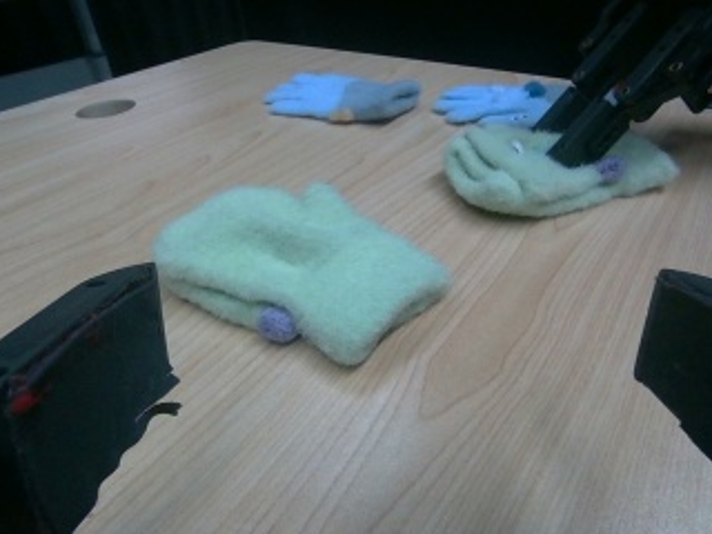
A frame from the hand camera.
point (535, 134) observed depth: 10.3 in
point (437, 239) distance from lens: 9.1 in
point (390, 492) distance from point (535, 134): 8.0 in
